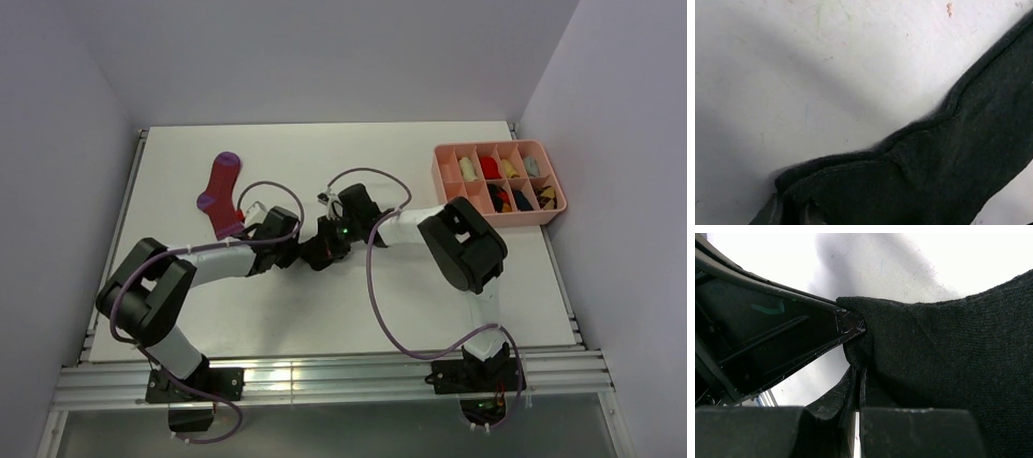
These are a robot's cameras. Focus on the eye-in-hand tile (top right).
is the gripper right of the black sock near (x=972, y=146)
no
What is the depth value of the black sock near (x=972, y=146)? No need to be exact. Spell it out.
one hundred ninety-six millimetres
